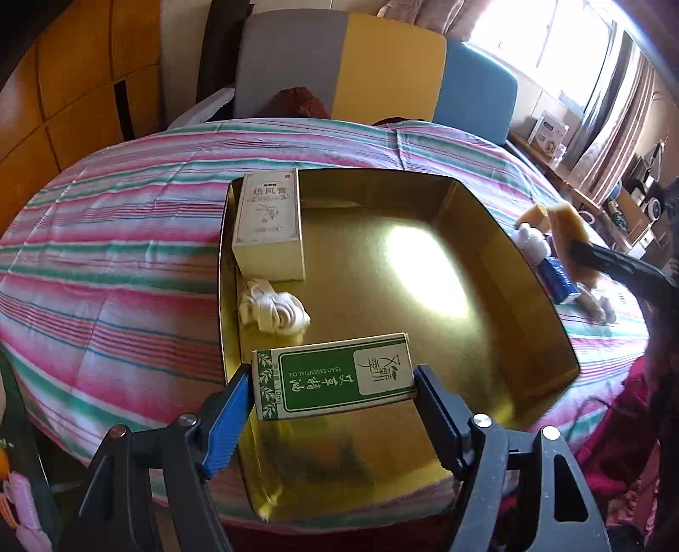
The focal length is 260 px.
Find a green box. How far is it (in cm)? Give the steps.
Pixel: (335, 376)
Edges: (328, 342), (337, 413)
Size in pixels = √((337 - 328)² + (413 - 342)²) = 72 px
Physical size ≈ 3.1 cm
Depth = focal length · physical size / size in pixels = 260 · 3.1 / 72 = 11.2 cm
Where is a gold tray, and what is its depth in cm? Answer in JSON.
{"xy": [509, 272], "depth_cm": 23.7}
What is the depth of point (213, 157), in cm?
34.3
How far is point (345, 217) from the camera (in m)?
0.286
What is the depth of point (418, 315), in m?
0.228
